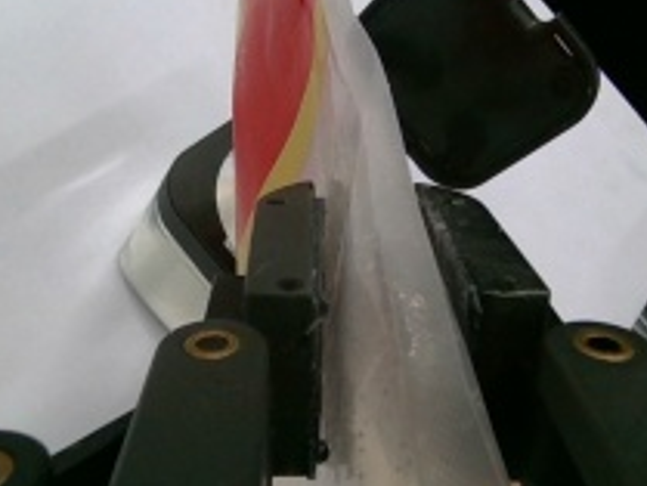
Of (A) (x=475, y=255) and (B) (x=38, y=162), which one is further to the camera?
(B) (x=38, y=162)

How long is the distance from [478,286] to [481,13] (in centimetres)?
14.9

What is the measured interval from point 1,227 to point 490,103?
19.0cm

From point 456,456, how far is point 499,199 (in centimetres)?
33.3

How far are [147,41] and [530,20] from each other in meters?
0.188

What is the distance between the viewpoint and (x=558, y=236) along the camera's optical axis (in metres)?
0.401

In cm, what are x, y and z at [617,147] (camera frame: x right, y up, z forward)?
(19.5, 6.4, 45.2)

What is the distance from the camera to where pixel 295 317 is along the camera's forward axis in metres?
0.082

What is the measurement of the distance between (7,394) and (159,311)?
6.3 centimetres

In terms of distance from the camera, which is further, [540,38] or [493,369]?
[540,38]

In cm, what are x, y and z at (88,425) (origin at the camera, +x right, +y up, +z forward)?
(-9.0, -7.0, 25.2)

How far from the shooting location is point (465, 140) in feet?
0.755

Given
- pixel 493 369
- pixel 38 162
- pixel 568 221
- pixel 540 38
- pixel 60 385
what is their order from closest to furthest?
pixel 493 369, pixel 540 38, pixel 60 385, pixel 38 162, pixel 568 221

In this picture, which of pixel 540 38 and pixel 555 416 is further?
pixel 540 38

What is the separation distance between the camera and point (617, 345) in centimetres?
7.6

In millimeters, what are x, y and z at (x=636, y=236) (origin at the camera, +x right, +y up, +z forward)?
(198, 4, 432)

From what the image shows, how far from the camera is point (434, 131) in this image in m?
0.235

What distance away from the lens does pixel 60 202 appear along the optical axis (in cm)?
27.4

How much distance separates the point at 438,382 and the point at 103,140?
0.819 ft

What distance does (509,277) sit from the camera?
0.085 metres

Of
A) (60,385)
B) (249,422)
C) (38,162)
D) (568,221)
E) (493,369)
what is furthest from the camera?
(568,221)

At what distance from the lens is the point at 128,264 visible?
0.867 feet

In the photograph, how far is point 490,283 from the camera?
0.084m
